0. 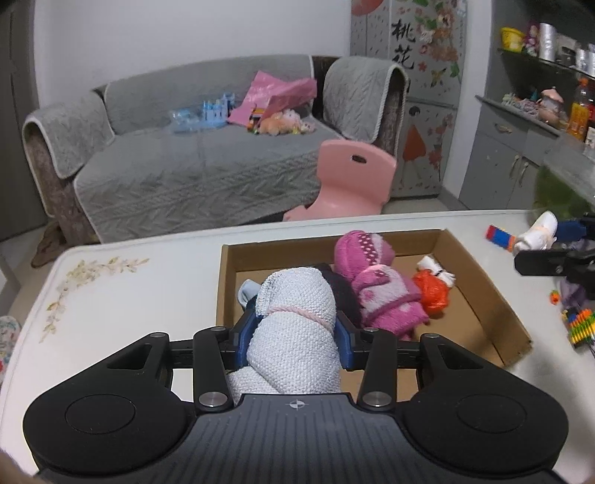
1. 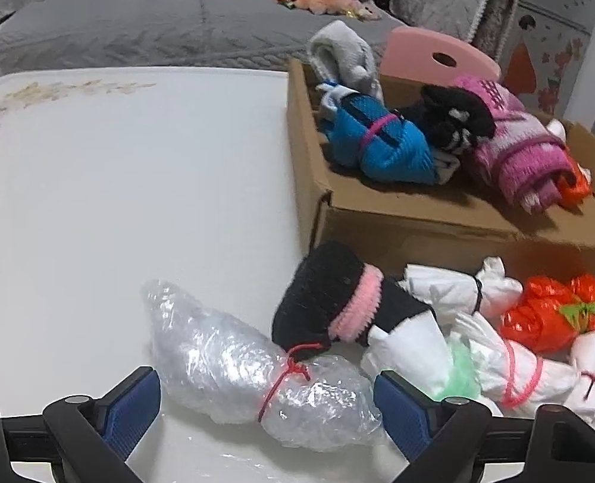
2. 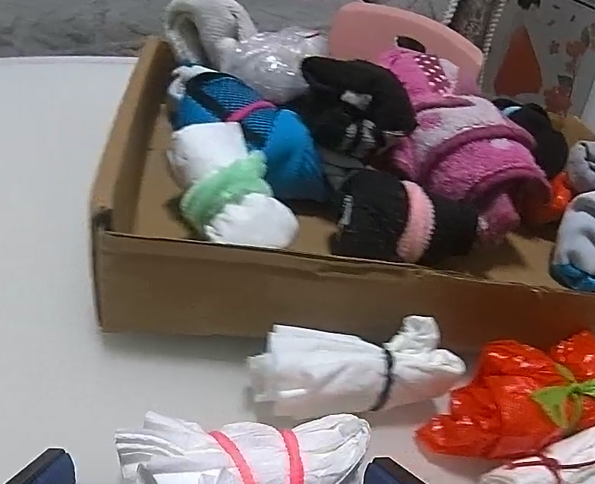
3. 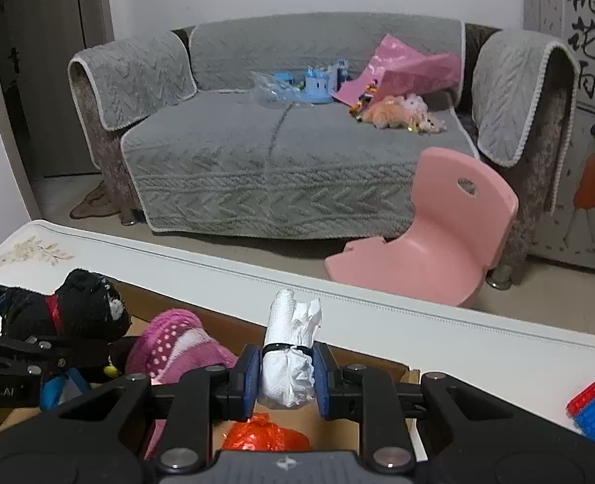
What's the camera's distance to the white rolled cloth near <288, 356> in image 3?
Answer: 0.134 m
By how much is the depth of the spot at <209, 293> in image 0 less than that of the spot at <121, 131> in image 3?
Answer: 0.842 m
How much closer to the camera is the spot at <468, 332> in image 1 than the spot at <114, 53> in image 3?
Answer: 0.881 m
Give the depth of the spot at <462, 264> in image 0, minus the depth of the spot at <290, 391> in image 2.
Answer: 0.171 m
